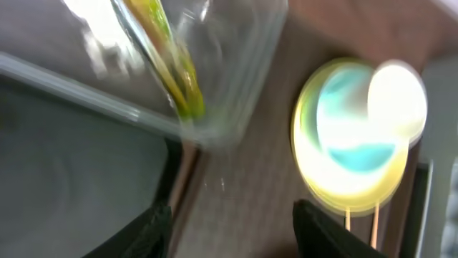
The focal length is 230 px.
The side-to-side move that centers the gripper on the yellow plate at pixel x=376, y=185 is 20cm right.
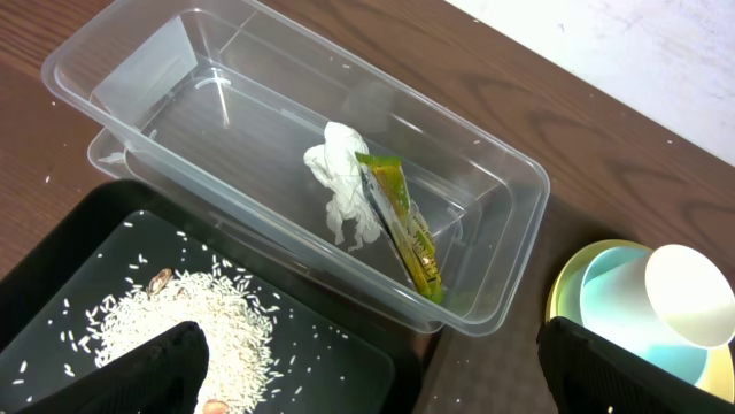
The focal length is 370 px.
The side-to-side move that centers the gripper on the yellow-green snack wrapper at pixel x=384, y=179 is 1cm right.
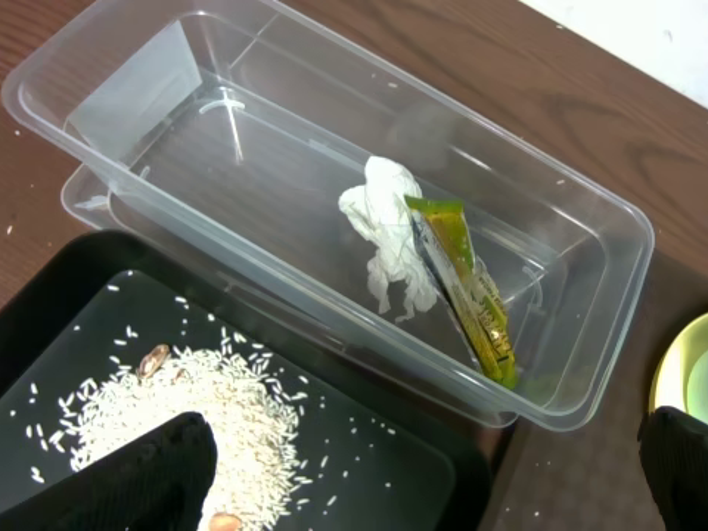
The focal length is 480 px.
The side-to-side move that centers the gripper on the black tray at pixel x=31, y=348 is 22cm left.
